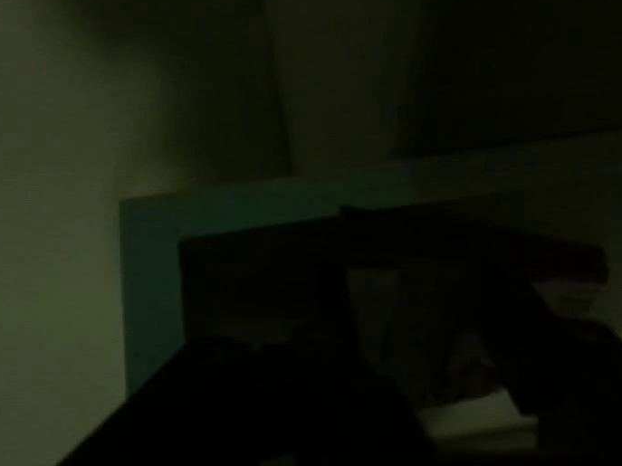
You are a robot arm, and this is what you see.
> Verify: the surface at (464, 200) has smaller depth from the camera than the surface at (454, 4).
No
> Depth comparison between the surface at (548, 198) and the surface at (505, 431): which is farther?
The surface at (505, 431) is further away.
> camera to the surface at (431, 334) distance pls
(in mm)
160 millimeters, roughly.
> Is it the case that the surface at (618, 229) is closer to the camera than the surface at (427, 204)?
No
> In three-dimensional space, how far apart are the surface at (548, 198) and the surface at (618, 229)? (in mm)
About 40 millimeters.
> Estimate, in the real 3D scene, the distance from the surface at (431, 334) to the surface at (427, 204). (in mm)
About 31 millimeters, straight-line.
